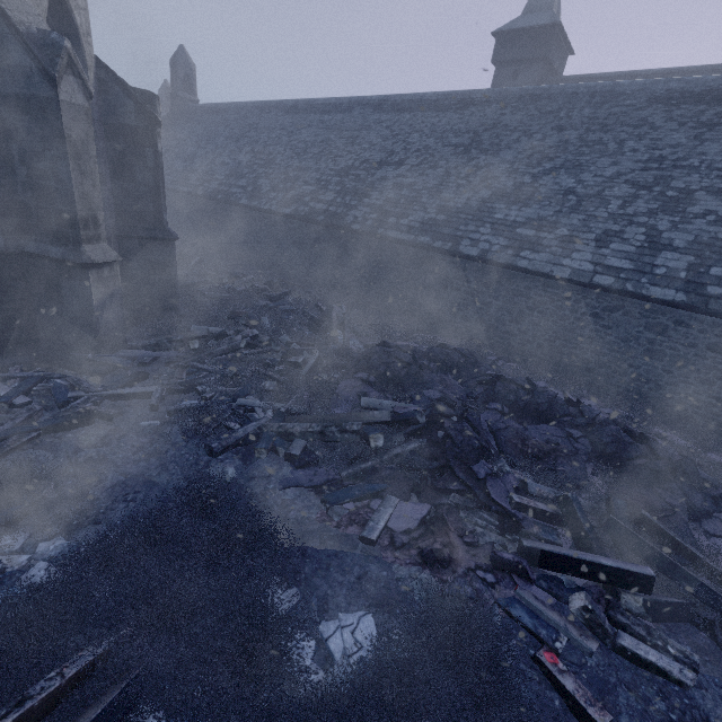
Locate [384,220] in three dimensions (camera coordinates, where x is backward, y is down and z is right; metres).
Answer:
(-13.55, -5.27, 0.87)

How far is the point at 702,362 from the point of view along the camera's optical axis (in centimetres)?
839

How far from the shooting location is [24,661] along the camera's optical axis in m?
2.73

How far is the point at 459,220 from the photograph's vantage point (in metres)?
12.1

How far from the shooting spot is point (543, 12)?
76.1 feet

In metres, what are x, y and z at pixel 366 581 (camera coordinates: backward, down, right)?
(-4.04, 2.47, 0.06)

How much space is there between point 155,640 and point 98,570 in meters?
0.95

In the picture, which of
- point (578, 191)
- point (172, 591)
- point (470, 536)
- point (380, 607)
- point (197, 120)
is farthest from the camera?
point (197, 120)

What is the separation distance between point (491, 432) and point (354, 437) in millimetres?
2607

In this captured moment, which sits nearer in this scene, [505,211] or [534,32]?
[505,211]

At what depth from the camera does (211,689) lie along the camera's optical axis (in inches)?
109

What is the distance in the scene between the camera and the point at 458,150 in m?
14.3

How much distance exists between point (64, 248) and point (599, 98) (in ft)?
56.1

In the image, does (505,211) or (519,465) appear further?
(505,211)

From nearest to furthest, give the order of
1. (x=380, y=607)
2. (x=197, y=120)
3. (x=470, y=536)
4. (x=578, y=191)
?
(x=380, y=607) < (x=470, y=536) < (x=578, y=191) < (x=197, y=120)

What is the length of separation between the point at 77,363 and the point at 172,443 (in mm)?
2970

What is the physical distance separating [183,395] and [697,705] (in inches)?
312

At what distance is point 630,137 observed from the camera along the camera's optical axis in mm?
11422

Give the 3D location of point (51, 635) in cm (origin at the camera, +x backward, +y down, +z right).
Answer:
(-297, 226, -254)

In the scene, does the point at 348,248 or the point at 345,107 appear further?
the point at 345,107

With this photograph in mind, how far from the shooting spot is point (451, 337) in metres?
12.4

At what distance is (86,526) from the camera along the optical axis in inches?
163

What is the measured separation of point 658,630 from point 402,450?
358 centimetres
